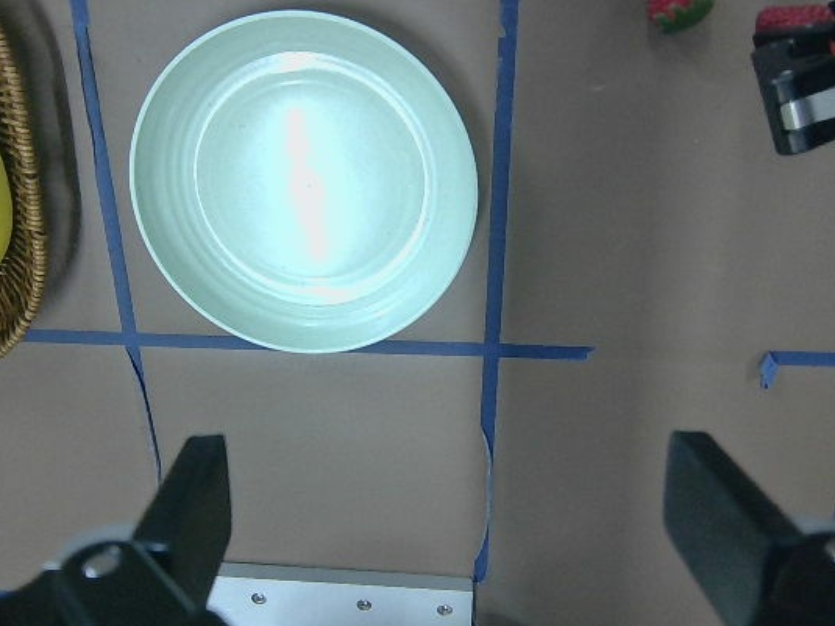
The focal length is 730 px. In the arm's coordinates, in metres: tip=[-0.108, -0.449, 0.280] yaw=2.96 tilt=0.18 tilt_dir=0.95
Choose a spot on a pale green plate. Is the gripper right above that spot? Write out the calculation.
Pale green plate: at (303, 181)
Going straight down, the gripper lands at: (458, 172)
Error right in the picture ≈ -0.089 m
Error up in the picture ≈ -0.007 m
Picture right, in the arm's axes = (cos(yaw), sin(yaw)) = (cos(2.96), sin(2.96)) = (-0.984, 0.181)
Picture up, in the arm's axes = (-sin(yaw), cos(yaw)) = (-0.181, -0.984)
Move = error right × picture right + error up × picture up = -0.089 × (-0.984, 0.181) + (-0.007) × (-0.181, -0.984) = (0.089, -0.009) m
New position = tip + move = (-0.108, -0.449) + (0.089, -0.009) = (-0.019, -0.458) m
Distance to move = √(0.089² + (-0.009)²) = 0.089 m
Lined up (within 0.02 m)? 0.089 ≥ 0.02, so no
